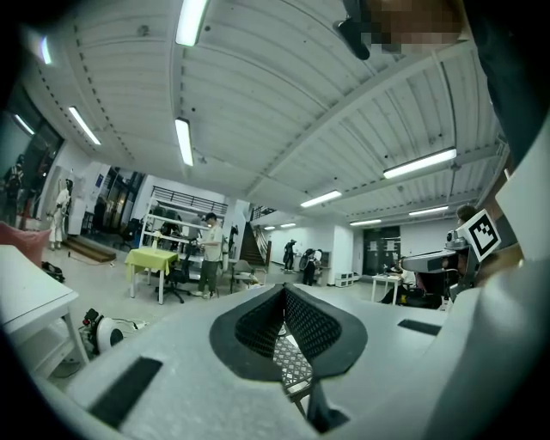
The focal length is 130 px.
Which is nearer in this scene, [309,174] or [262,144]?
[262,144]

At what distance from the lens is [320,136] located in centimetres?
173.6

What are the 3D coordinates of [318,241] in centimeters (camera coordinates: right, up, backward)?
(158.5, -86.3, -517.7)

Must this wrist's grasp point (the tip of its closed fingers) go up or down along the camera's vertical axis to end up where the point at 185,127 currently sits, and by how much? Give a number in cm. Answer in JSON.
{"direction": "up", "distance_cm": 128.1}

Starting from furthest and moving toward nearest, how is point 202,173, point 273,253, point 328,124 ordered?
point 273,253, point 202,173, point 328,124

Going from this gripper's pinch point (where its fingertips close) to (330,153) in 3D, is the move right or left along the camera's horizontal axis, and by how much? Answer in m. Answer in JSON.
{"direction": "right", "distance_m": 0.882}

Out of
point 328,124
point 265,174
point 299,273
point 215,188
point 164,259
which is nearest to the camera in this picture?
point 328,124

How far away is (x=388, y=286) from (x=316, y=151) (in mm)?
5201

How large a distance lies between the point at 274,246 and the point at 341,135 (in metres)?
6.155

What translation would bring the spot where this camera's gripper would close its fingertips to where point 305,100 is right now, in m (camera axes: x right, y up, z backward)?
(0.301, 1.501, -1.107)

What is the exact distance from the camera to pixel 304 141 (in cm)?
167.0

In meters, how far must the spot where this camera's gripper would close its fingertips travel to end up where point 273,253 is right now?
7.118

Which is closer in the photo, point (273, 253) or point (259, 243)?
point (259, 243)

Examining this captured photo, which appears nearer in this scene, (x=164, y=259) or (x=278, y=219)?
(x=164, y=259)

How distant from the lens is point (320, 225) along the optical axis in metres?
5.240

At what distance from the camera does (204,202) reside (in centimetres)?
688.6

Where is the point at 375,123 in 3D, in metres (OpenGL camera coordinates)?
(1.293, 1.306, -1.262)

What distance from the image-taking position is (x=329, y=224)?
16.178 feet

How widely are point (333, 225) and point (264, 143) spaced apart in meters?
3.912

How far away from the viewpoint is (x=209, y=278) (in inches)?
85.75

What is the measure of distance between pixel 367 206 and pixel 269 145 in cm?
377.6

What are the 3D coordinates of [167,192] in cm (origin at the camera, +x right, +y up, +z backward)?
(-637.9, 154.4, -592.8)

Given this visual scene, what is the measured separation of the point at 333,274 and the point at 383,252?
2945 mm

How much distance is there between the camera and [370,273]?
526.9 centimetres

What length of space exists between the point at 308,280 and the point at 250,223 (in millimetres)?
3792

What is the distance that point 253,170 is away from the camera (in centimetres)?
264.4

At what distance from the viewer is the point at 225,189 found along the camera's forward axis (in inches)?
151.32
